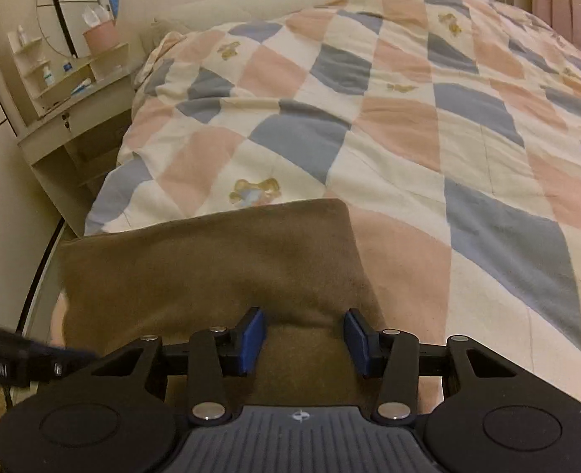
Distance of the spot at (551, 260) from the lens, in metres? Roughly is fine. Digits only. 0.20
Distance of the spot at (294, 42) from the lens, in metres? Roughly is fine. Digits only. 0.60
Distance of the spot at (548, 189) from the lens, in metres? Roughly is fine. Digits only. 0.25
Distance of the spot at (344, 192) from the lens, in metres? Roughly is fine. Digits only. 0.29
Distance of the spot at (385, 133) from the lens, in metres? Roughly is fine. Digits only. 0.37
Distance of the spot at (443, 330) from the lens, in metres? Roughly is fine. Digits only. 0.17
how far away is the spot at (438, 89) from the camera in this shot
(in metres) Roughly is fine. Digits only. 0.44
